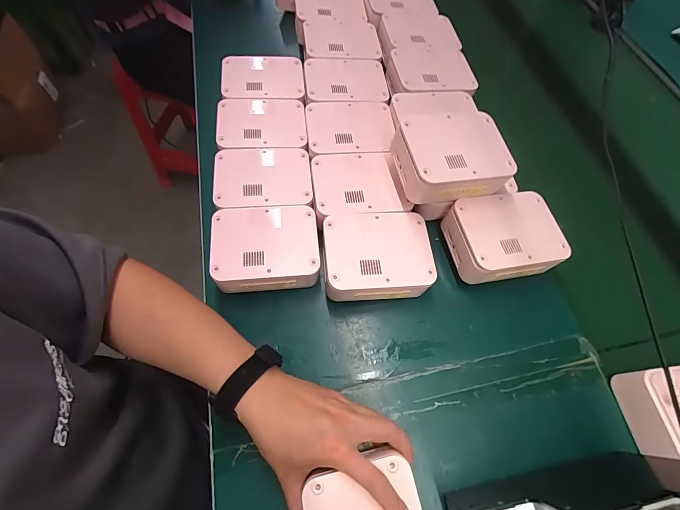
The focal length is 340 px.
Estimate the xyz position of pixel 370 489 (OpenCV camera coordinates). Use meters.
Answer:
(0.025, 0.192, 0.277)

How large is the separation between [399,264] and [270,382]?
0.619ft

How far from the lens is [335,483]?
0.29 meters

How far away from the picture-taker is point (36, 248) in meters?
0.28

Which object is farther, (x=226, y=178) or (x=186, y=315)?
(x=226, y=178)

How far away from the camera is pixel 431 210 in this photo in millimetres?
449

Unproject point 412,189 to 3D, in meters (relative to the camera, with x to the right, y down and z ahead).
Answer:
(0.084, -0.076, 0.395)

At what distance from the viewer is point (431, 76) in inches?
20.28

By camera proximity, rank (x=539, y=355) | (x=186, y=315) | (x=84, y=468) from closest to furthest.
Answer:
(x=84, y=468) → (x=186, y=315) → (x=539, y=355)

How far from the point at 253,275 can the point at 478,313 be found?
0.28 m

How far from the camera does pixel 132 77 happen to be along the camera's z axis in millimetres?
924

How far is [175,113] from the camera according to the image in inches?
40.63

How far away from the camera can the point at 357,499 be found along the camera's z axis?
0.951 ft

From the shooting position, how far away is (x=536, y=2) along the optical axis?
0.83 m

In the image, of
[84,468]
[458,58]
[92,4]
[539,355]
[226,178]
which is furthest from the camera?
[92,4]

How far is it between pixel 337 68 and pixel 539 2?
659 millimetres

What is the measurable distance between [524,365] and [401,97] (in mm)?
396

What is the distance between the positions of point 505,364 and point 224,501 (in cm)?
33.6

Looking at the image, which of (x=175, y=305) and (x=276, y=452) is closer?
(x=276, y=452)

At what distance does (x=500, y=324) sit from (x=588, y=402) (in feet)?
0.38

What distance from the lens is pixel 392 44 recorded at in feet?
1.79

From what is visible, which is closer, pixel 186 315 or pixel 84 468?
pixel 84 468

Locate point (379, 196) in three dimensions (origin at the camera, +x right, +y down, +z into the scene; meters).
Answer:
(0.050, -0.074, 0.431)
